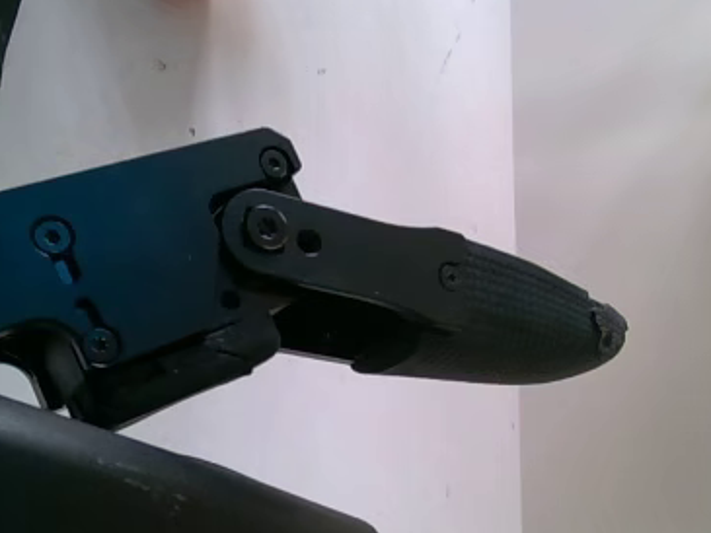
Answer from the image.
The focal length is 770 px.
- farther object (the point at 337,224 | the point at 406,117): point at 406,117
- the point at 10,263 camera distance (cm): 8
- the point at 201,181 observed depth (cm): 9
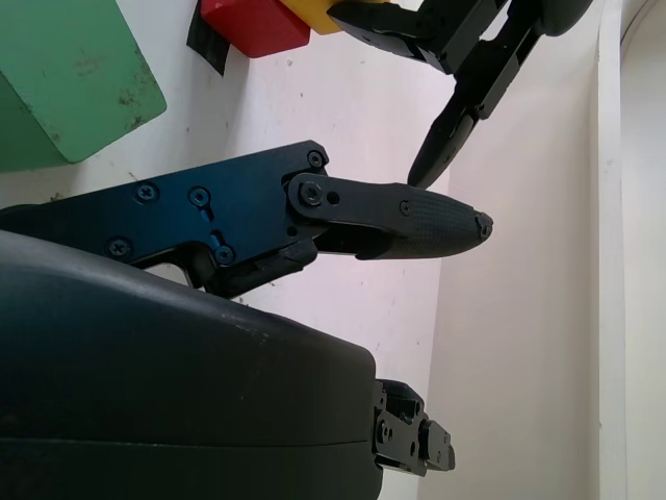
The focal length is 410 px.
- the point at 454,304 camera distance (cm): 92
- the point at 148,240 observed depth (cm): 8
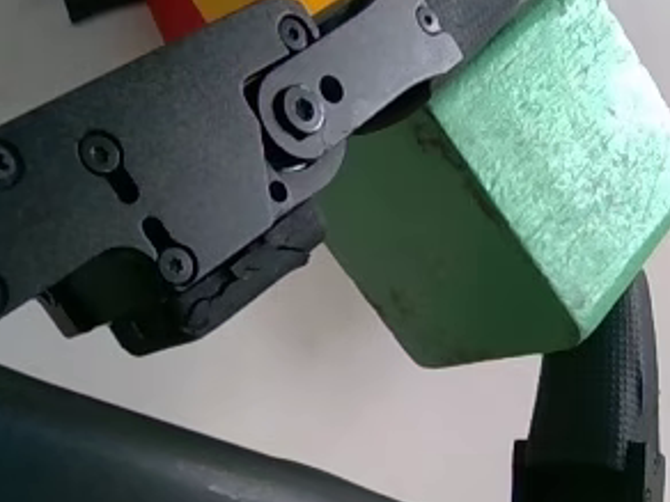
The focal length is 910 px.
- the point at 154,17 camera distance (cm): 28
- the point at 668,42 observed depth (cm): 39
